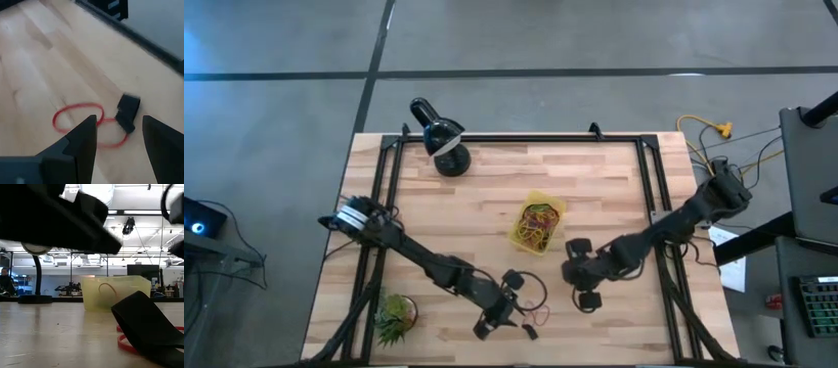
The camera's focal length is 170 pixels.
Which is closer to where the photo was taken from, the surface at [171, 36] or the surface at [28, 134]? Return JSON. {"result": "surface at [28, 134]"}
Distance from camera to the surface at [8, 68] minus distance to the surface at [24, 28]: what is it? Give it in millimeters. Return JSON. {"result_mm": -62}
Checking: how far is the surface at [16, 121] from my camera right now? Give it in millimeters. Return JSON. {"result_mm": 206}
